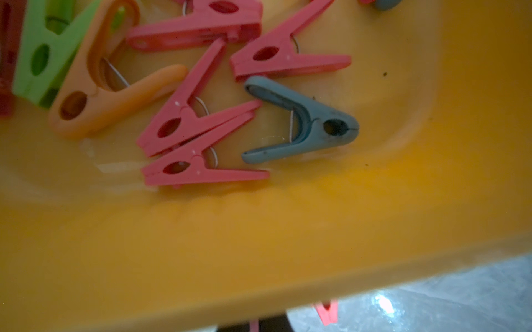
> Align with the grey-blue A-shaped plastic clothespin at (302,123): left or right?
Right.
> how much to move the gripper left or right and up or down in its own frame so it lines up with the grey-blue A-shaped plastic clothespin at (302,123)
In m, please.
0.021 meters to the right, 0.065 meters up.
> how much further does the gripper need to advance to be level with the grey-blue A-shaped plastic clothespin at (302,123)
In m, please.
Approximately 0.026 meters.
